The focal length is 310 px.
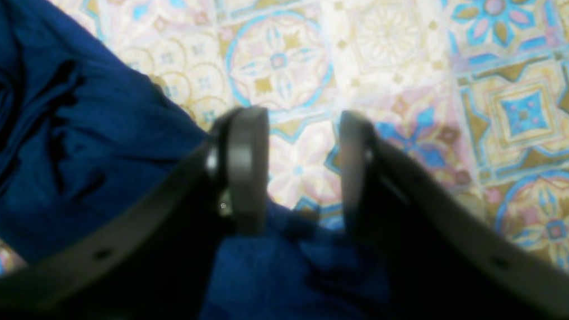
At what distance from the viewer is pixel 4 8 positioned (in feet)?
0.838

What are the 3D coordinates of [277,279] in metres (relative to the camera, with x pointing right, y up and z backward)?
(-0.004, -0.083, -0.218)

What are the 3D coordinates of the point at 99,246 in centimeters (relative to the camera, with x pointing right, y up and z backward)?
(-3.6, -1.7, -6.2)

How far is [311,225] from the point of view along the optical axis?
8.99 inches

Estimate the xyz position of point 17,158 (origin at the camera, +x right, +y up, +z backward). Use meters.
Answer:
(-0.208, 0.001, -0.247)

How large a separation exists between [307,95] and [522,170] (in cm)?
17.5

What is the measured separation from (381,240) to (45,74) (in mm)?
278

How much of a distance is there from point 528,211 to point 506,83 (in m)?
0.100

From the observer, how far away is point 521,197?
22.6 centimetres

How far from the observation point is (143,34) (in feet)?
0.840

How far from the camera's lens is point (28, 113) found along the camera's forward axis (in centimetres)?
24.1

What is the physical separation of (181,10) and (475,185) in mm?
275

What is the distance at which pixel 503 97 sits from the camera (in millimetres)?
230

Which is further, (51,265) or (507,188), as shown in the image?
(507,188)

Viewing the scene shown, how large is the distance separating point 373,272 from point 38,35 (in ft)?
1.044

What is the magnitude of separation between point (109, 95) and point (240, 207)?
0.654 ft

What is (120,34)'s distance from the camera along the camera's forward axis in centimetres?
25.7

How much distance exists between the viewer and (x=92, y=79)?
0.243m

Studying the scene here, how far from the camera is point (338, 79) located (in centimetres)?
24.1

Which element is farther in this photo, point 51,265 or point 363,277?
point 363,277

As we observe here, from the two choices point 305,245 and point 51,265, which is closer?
point 51,265
